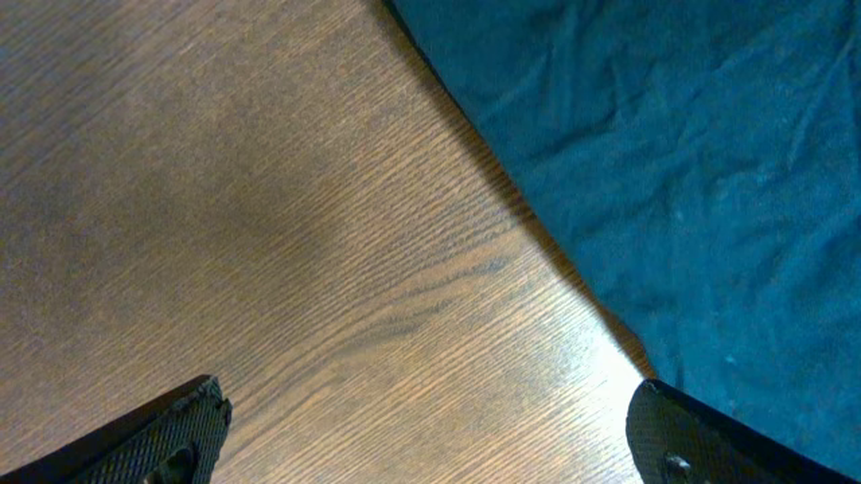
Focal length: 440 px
the navy garment seen at column 662, row 112 less than 38 centimeters from the end effector fingertips Yes.
